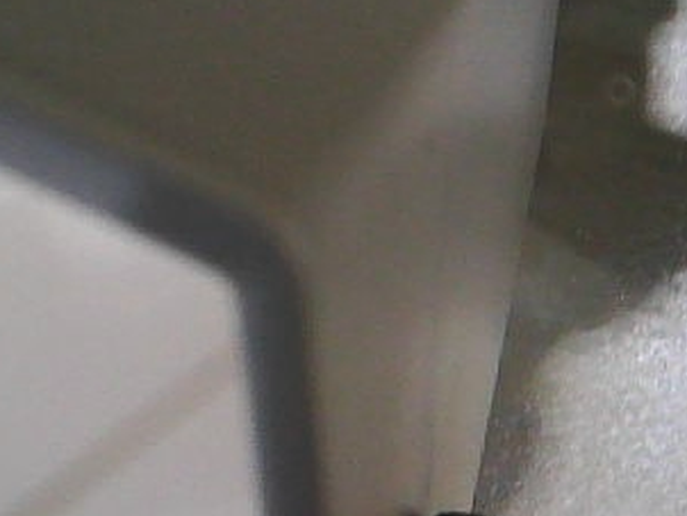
Q1. Estimate how far from the lens point (412, 292) is. In mm, please. Number only.
A1. 83

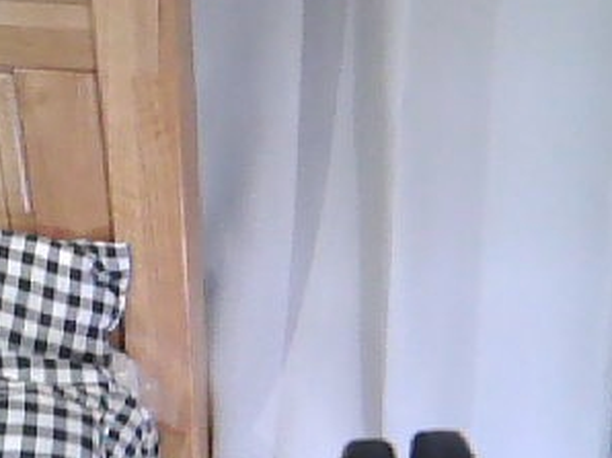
Q2. Estimate how far from the lens point (298, 224) is. In mm, please. Number only.
A2. 969

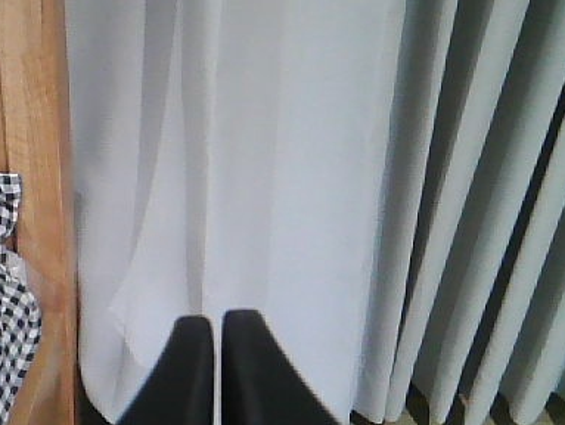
Q3. Estimate how far from the lens point (450, 96) is. In mm, please. Number only.
A3. 1047

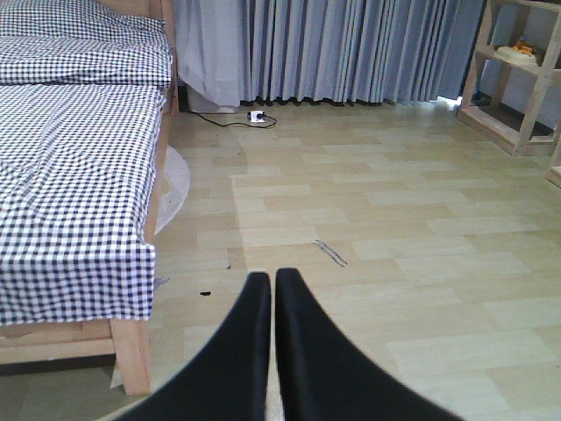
Q4. Estimate how far from the lens point (443, 42) is. In mm, please. Number only.
A4. 3128

